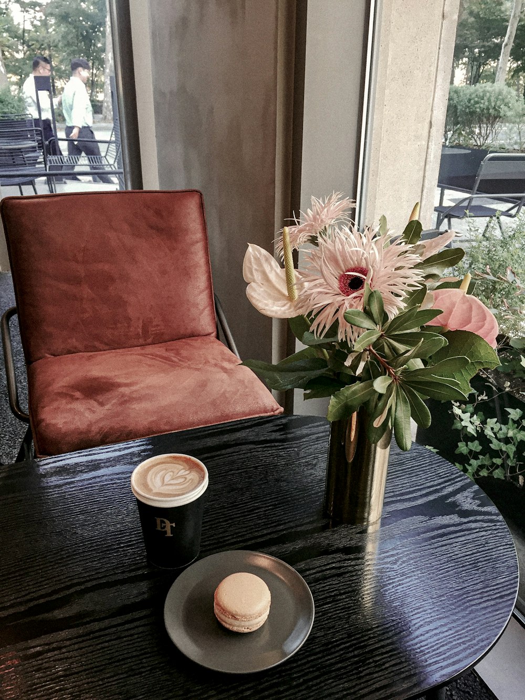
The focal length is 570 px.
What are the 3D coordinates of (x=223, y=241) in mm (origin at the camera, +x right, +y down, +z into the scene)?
(-164, -459, 2410)

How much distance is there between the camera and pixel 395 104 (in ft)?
5.43

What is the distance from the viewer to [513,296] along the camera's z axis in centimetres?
131

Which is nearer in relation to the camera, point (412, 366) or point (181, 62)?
point (412, 366)

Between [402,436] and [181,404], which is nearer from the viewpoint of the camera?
[402,436]

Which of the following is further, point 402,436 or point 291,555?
point 291,555

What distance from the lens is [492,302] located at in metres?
1.35

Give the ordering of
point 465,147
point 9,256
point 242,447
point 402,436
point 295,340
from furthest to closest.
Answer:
1. point 295,340
2. point 9,256
3. point 465,147
4. point 242,447
5. point 402,436

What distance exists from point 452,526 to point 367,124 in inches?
50.6

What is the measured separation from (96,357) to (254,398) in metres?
0.50

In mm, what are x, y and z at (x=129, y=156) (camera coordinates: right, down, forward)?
(-783, -1141, 3354)

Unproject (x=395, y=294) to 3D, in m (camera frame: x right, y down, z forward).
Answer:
(0.15, -0.06, 0.64)

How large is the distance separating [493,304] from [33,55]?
3.15m

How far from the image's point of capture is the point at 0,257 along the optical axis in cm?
388

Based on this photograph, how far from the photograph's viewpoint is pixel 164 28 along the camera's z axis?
272 cm

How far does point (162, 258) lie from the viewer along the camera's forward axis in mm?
1765

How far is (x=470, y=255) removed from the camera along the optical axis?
1.37m

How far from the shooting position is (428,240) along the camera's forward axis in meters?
0.68

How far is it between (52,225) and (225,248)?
2.93 feet

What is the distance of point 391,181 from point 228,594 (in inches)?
54.9

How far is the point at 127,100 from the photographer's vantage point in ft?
10.6

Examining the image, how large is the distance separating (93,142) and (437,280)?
128 inches

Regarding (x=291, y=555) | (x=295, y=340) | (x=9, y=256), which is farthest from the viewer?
(x=295, y=340)
